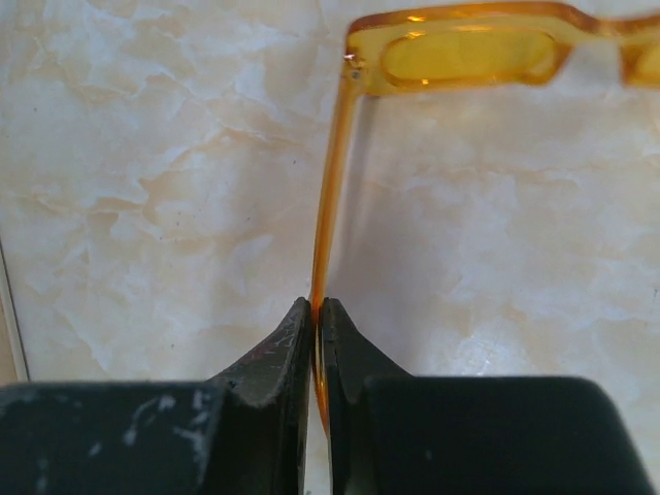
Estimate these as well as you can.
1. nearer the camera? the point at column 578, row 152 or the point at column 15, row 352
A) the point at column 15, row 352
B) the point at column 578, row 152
B) the point at column 578, row 152
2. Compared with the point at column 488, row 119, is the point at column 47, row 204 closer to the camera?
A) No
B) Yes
A) No
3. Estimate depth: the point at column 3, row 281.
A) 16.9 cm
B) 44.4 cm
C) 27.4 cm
A) 16.9 cm
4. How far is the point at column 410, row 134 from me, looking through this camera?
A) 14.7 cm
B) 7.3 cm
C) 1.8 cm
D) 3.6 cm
A) 14.7 cm
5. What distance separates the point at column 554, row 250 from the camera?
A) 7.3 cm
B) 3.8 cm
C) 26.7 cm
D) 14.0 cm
D) 14.0 cm
